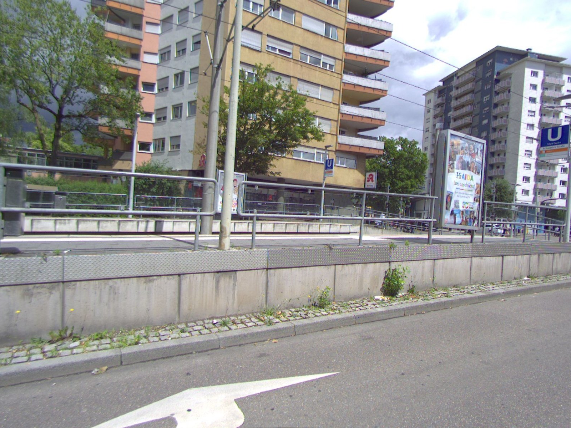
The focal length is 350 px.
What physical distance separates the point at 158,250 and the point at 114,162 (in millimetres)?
34088

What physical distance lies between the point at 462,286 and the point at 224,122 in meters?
5.43

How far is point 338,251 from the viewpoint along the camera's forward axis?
18.3 feet

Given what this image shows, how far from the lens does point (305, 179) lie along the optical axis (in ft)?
108

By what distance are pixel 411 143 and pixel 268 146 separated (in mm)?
25263

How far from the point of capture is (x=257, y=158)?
2491 cm

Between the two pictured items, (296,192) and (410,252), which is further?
(296,192)

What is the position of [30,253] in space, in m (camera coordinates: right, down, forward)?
(-2.57, 0.39, 3.54)

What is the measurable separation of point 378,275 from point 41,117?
3407 centimetres

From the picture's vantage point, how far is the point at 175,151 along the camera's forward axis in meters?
31.2

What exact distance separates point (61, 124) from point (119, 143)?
833 cm

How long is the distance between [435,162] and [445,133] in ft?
1.98

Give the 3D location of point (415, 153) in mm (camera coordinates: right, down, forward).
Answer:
(15408, -6902, 41484)

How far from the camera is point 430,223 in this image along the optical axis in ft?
23.2

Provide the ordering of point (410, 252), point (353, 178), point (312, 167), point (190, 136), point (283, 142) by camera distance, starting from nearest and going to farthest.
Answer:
point (410, 252)
point (283, 142)
point (190, 136)
point (312, 167)
point (353, 178)

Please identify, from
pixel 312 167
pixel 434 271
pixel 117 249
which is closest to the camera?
pixel 117 249

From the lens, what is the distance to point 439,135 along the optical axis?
691 cm

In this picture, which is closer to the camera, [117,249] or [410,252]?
[117,249]

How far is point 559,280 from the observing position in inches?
326

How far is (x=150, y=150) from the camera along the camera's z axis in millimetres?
33709

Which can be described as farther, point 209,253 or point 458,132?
point 458,132

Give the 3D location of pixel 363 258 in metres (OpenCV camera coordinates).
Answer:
(1.30, 0.70, 5.86)

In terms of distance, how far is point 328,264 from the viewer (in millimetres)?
5443
